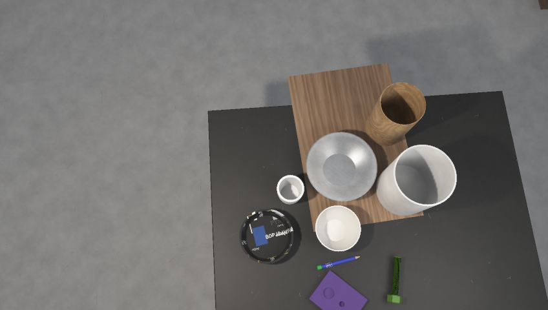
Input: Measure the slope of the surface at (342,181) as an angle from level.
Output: 0 deg
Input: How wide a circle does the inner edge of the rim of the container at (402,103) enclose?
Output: 9 cm
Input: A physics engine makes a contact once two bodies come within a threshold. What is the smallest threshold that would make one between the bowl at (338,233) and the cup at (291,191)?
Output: 5 cm
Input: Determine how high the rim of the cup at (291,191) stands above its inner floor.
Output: 6 cm
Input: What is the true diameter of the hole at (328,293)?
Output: 2 cm
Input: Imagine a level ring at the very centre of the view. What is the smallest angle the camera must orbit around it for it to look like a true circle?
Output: 15 deg
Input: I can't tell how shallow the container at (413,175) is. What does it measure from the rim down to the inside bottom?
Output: 14 cm
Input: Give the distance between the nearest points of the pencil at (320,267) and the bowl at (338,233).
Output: 3 cm
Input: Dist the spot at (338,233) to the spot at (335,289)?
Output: 11 cm
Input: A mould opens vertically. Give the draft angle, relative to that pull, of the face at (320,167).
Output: 55 deg
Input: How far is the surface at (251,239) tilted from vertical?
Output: 90 deg
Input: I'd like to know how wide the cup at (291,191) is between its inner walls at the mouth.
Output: 5 cm
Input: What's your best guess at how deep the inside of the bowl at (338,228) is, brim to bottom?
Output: 4 cm
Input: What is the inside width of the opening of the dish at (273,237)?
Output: 10 cm
